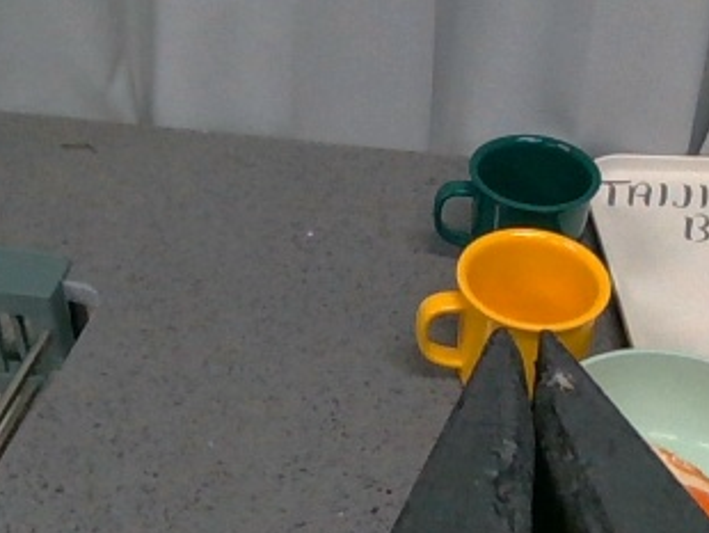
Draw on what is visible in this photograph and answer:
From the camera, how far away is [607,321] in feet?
1.729

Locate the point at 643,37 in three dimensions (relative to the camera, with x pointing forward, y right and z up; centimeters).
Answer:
(58.4, 19.2, 15.1)

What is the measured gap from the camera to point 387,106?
65.1 cm

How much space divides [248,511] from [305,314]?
13.6cm

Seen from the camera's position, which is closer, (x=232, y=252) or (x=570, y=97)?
(x=232, y=252)

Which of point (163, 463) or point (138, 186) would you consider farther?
point (138, 186)

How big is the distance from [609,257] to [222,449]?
0.267m

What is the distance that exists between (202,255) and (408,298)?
13.1 cm

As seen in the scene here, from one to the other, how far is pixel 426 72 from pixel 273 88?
0.370 ft

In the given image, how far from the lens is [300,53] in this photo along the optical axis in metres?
0.636

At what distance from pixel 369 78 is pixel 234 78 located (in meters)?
0.099

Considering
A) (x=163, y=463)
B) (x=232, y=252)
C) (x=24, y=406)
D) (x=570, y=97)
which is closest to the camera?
(x=163, y=463)

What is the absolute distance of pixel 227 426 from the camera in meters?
0.462

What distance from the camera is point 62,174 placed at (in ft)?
2.109

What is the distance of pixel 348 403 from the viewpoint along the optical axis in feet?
1.556

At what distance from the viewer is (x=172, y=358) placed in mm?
501

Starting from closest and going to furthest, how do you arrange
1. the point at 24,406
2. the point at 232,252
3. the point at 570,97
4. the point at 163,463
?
the point at 163,463 → the point at 24,406 → the point at 232,252 → the point at 570,97

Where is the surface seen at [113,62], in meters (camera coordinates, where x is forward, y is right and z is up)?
(0.677, -0.177, 0.150)

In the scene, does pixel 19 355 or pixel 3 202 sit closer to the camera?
pixel 19 355

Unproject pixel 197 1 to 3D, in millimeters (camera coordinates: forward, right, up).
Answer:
(626, -108, 183)

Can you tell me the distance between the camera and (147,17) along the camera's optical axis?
65.0 cm

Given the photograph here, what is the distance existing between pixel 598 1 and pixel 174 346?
0.340 m

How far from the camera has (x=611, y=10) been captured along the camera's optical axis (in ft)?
1.887
